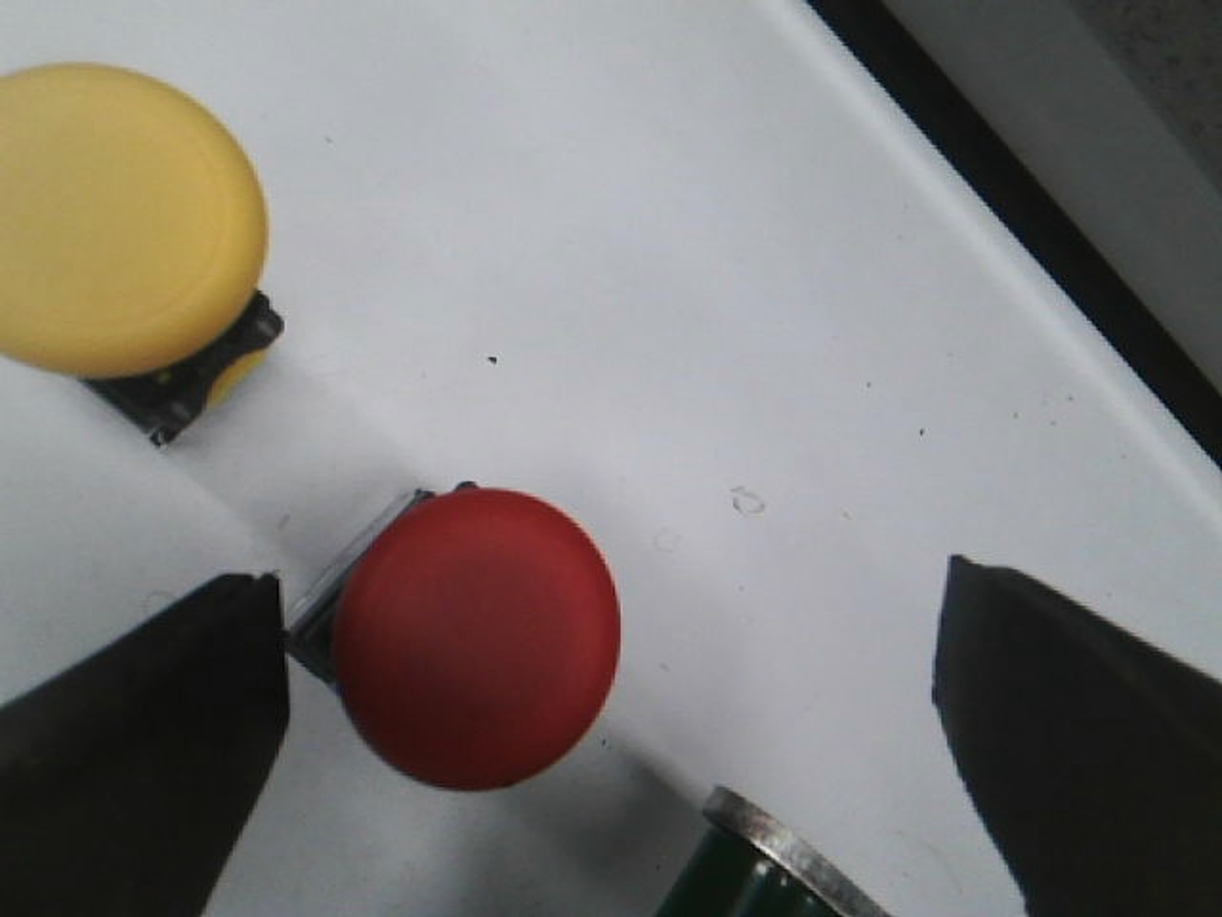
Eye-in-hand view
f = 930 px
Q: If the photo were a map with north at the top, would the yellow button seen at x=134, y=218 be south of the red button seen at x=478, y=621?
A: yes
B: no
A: B: no
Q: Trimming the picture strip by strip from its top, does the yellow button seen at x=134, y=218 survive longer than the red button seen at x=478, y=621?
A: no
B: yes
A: A: no
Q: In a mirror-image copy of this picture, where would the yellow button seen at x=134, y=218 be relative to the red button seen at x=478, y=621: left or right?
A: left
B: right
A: B: right
